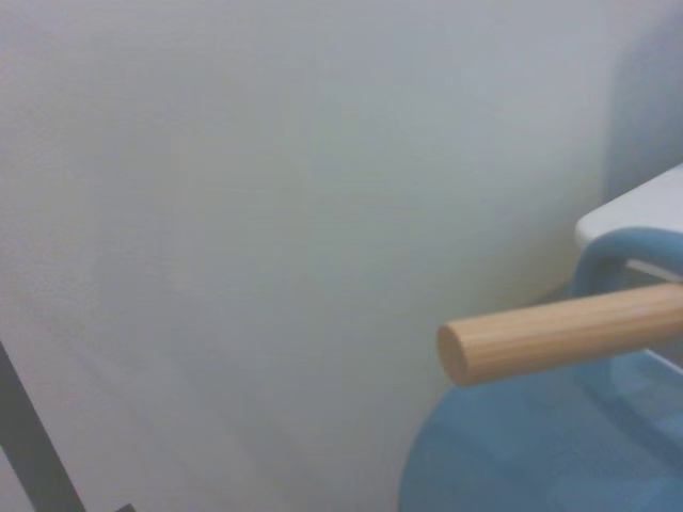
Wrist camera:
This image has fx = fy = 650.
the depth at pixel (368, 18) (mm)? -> It's roughly 515 millimeters from the lens.
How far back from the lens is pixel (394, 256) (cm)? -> Maybe 62.4 centimeters.
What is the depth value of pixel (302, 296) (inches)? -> 22.9 inches or so.
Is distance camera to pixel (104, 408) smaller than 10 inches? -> No
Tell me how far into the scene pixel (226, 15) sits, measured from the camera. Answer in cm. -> I'd estimate 45.8 centimeters.
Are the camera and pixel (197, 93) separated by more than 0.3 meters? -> Yes
